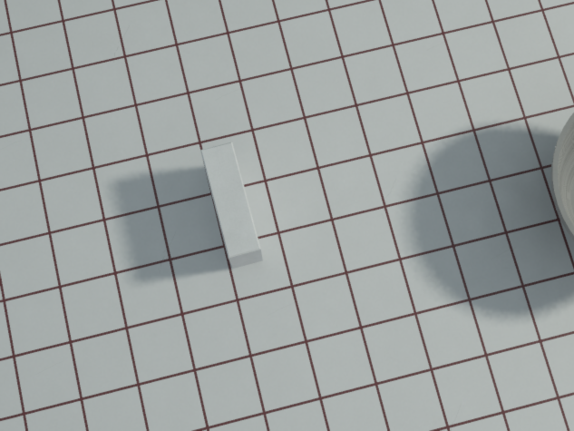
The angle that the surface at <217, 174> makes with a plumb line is 90°.
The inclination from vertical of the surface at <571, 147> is 28°.
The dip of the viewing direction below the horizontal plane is 78°.
